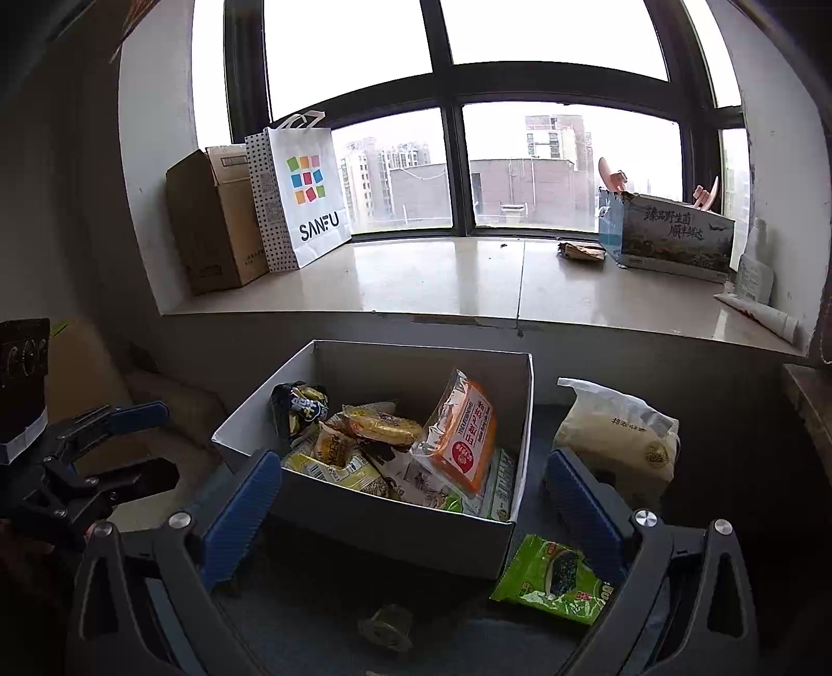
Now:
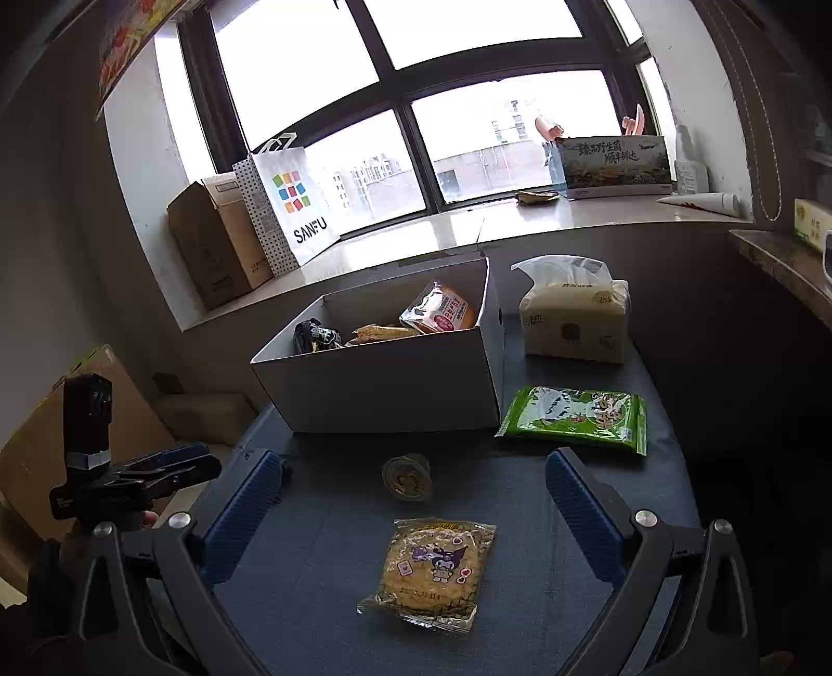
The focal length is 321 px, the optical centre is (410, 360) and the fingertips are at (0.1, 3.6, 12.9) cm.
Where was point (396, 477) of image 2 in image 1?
[374, 631]
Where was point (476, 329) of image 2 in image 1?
[512, 522]
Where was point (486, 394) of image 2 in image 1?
[495, 563]
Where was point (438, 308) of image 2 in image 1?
[459, 423]
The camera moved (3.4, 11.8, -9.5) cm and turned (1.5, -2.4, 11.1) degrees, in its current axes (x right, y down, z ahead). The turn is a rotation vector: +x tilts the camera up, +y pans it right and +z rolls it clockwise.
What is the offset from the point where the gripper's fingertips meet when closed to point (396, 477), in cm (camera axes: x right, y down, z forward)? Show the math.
In image 1: (374, 631)
Lens distortion: too large to triangulate
Depth by eye ≈ 27.9 cm
Right of the camera ≈ -1.2 cm
Down from the camera ≈ 10.7 cm
From the fingertips = (right, down, depth) − fingertips = (-1.2, 10.7, 27.9) − (0.1, 3.6, 12.9) = (-1.3, 7.1, 15.0) cm
Between the fingers? no
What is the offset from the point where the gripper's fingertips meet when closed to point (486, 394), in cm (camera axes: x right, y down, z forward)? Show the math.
In image 1: (495, 563)
Lens distortion: too large to triangulate
Depth by eye ≈ 30.1 cm
Right of the camera ≈ 7.4 cm
Down from the camera ≈ 3.4 cm
From the fingertips = (right, down, depth) − fingertips = (7.4, 3.4, 30.1) − (0.1, 3.6, 12.9) = (7.3, -0.2, 17.2) cm
Between the fingers? no
